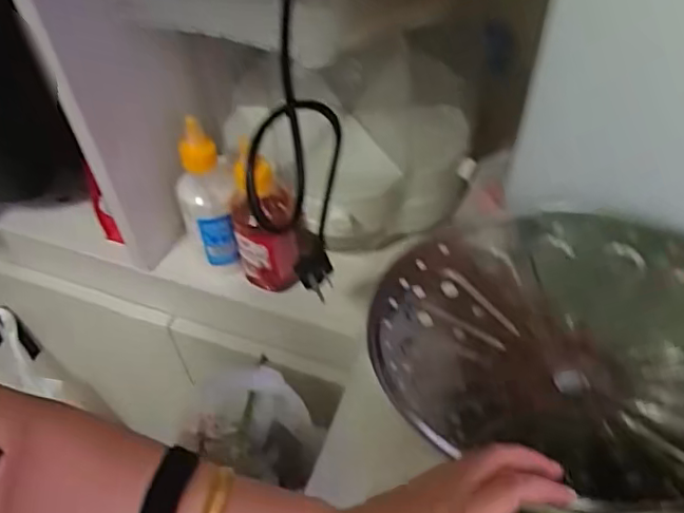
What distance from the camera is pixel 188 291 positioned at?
676 mm

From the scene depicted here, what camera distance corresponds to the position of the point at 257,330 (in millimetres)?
685

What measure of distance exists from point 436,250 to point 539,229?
67 mm

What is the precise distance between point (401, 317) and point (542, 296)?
0.103 meters

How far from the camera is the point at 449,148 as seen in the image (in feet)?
2.072

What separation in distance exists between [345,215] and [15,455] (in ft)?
1.078

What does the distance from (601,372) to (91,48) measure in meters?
0.465

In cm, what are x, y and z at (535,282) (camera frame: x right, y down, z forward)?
(11.9, 1.6, 40.0)

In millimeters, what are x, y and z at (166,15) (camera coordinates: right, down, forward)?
(-130, -179, 484)

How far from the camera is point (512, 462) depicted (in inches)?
16.68

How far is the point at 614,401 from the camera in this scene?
0.440 m

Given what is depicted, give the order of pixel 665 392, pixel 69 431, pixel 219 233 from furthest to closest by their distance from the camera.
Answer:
pixel 219 233
pixel 665 392
pixel 69 431

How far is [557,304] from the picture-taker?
0.406 metres

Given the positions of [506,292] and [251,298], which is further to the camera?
[251,298]

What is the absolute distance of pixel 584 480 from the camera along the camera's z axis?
1.635ft

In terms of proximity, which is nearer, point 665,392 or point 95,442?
point 95,442

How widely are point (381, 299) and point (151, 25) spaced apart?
27.2cm

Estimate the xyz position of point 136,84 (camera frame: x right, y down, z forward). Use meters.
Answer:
(-0.175, -0.147, 0.558)

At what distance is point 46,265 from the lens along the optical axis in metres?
0.749

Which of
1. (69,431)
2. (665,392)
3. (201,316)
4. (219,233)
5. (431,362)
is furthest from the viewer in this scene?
(201,316)

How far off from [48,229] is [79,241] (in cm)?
3.9

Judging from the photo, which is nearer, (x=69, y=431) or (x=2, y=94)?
(x=69, y=431)

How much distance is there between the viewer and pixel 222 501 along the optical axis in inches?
15.72
